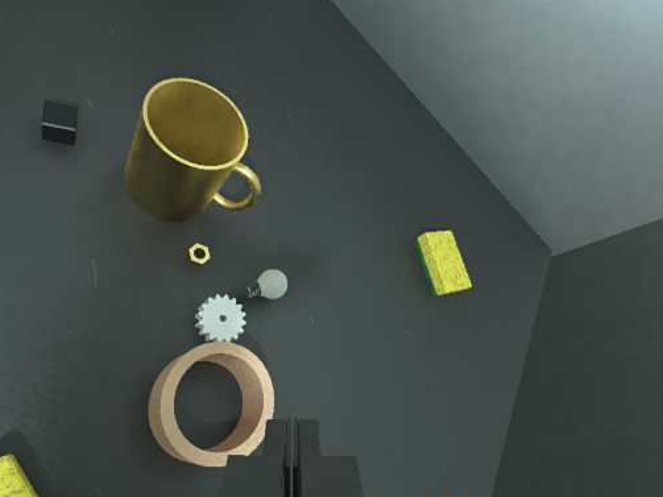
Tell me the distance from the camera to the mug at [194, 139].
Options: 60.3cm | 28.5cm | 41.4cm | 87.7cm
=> 41.4cm
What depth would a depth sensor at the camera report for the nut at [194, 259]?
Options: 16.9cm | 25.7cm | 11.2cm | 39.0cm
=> 39.0cm
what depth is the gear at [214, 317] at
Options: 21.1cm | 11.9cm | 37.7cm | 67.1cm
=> 37.7cm
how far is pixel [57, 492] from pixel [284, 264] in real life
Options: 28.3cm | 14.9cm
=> 28.3cm
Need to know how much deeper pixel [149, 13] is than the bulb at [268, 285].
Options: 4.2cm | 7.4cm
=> 7.4cm
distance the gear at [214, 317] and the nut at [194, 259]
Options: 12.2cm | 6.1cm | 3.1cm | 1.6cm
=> 6.1cm
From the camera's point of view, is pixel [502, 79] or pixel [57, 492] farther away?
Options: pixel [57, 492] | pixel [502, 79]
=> pixel [502, 79]
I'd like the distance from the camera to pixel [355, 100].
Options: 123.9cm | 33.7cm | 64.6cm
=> 64.6cm
